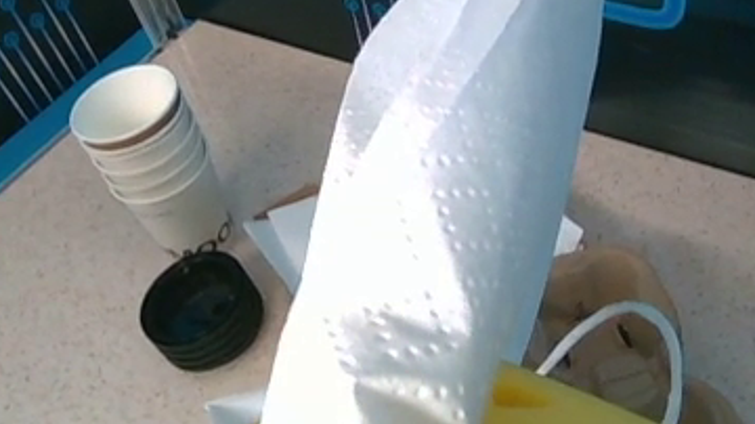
- Suppose a toy car drives from the loose black lid straight to the photo's right side. Does it have to cross the middle of the photo?
= yes
- To centre the loose black lid, which direction would be productive to pan, right or left?
= left
